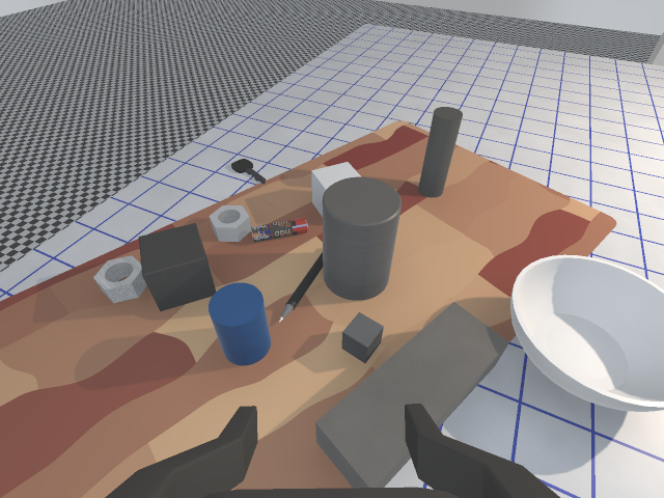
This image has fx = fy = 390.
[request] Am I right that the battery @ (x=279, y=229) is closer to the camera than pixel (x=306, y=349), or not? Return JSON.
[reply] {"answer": false}
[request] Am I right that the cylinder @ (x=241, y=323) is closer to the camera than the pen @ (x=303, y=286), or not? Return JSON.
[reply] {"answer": true}
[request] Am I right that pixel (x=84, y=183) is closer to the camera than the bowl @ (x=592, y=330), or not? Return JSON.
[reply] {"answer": false}
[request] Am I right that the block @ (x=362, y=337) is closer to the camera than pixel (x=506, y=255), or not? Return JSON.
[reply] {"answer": true}
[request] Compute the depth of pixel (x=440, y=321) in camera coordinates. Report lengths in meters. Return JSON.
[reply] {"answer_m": 0.258}
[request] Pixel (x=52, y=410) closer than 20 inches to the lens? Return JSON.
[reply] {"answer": true}
